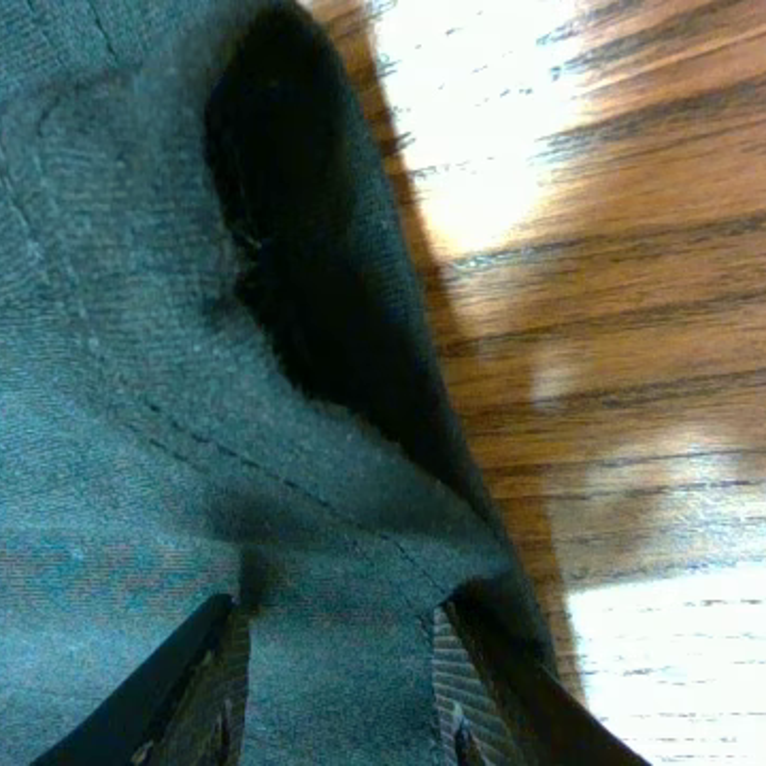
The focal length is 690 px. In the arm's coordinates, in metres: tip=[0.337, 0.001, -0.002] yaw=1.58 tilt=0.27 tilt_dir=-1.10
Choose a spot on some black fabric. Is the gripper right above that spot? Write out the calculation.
Black fabric: pixel (56, 396)
Spot straight below the gripper: (344, 614)
Offset right in the picture ≈ -0.039 m
Offset up in the picture ≈ 0.030 m
Picture right, in the arm's axes = (cos(yaw), sin(yaw)) = (cos(1.58), sin(1.58)) = (-0.009, 1.000)
Picture up, in the arm's axes = (-sin(yaw), cos(yaw)) = (-1.000, -0.009)
Move = offset right * picture right + offset up * picture up = -0.039 * (-0.009, 1.000) + 0.030 * (-1.000, -0.009) = (-0.030, -0.039) m
New position = tip + move = (0.337, 0.001) + (-0.030, -0.039) = (0.307, -0.038) m
Distance to move = sqrt((-0.030)^2 + (-0.039)^2) = 0.049 m
Lined up (within 0.02 m)? 0.049 >= 0.02, so no
